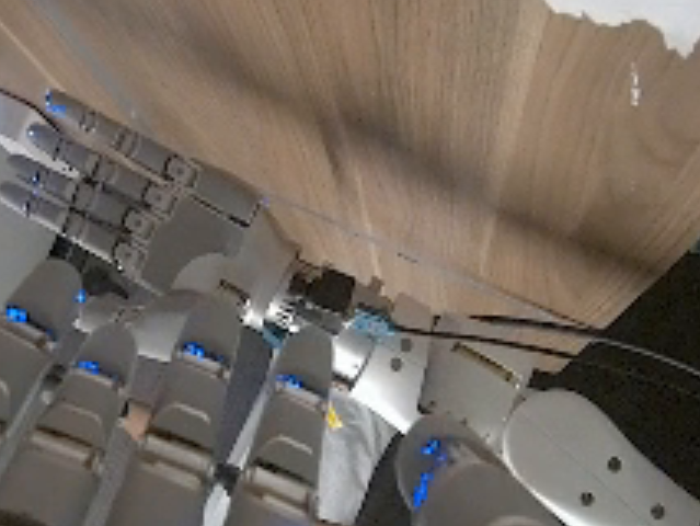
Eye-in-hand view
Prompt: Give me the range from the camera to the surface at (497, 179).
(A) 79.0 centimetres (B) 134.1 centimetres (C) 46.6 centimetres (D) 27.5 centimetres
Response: C

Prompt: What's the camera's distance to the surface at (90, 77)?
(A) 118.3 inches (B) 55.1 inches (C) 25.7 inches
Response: C

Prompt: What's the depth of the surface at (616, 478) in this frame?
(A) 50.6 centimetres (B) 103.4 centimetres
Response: A

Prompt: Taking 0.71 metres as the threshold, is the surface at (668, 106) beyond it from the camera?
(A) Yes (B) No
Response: B

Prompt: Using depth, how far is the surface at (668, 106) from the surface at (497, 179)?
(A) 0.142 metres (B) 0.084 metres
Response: A

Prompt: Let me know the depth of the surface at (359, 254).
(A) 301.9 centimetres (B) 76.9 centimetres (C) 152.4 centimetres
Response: B

